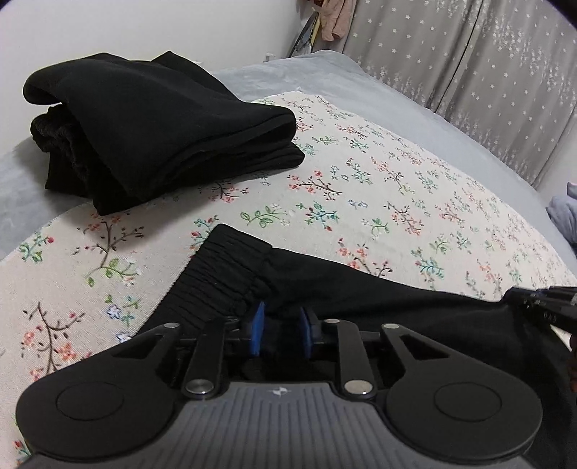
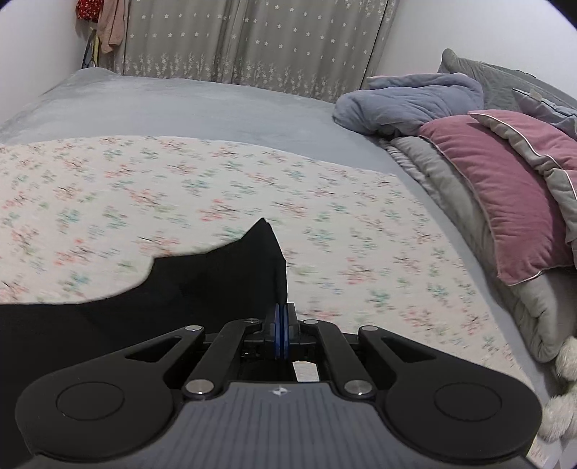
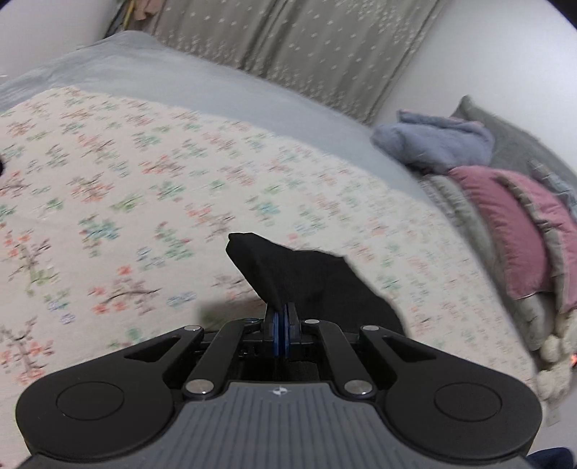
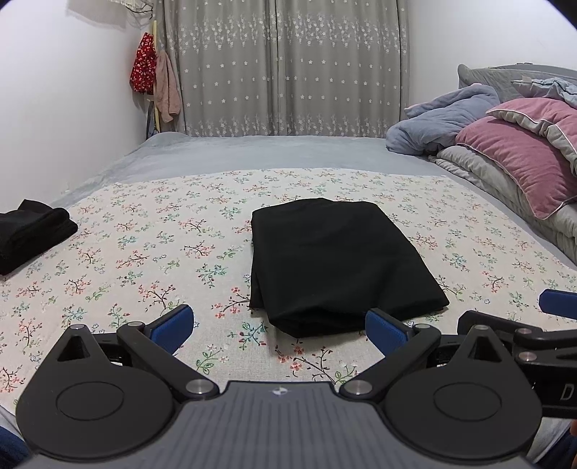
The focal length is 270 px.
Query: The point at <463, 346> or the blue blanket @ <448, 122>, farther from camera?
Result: The blue blanket @ <448, 122>.
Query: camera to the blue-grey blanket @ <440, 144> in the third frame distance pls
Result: 0.908 meters.
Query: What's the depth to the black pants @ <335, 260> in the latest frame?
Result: 0.334 meters.
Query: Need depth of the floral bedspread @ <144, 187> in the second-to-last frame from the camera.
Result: 0.265 meters.
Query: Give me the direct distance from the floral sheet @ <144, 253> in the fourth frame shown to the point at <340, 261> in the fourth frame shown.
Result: 0.283 meters.
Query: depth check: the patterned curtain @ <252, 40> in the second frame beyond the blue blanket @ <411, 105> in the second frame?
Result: Yes.
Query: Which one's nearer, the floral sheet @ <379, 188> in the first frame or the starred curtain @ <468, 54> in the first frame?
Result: The floral sheet.
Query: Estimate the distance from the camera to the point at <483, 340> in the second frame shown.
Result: 0.281 meters.
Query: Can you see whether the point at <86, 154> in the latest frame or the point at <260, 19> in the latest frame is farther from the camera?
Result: The point at <260, 19> in the latest frame.
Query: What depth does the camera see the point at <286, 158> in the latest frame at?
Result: 0.855 meters.
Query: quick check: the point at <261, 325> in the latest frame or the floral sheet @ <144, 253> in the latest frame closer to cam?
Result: The point at <261, 325> in the latest frame.
